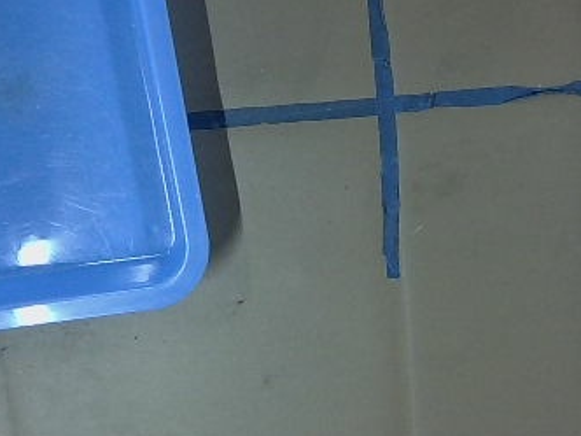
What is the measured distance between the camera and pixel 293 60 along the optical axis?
45.5 centimetres

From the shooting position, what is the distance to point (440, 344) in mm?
486

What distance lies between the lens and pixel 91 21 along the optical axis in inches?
18.01

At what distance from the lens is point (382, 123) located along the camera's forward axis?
459 mm

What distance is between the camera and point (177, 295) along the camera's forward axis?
1.500 feet

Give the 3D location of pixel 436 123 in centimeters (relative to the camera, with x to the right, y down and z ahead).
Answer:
(8.3, -5.4, 45.7)

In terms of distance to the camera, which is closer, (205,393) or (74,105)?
(74,105)

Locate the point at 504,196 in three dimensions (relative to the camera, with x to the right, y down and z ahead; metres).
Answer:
(0.124, -0.012, 0.463)

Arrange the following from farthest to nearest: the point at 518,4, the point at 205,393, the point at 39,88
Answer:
the point at 205,393, the point at 39,88, the point at 518,4

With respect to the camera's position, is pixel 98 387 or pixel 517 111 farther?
pixel 98 387

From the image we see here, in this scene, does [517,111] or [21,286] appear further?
[21,286]

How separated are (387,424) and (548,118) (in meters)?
0.209

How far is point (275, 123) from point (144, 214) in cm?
9.4

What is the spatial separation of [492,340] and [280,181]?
159 millimetres

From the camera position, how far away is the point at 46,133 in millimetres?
473

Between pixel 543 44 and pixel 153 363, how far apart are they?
0.296 meters

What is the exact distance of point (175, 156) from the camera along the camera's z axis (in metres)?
0.442

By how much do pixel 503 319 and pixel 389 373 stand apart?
0.250ft

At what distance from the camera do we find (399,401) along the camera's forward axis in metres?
0.497

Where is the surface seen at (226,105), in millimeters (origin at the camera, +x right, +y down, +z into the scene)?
(-36, -63, 464)

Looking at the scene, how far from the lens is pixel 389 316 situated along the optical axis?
48.5 cm

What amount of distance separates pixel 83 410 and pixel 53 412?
19mm

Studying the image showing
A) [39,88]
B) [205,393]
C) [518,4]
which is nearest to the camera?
[518,4]
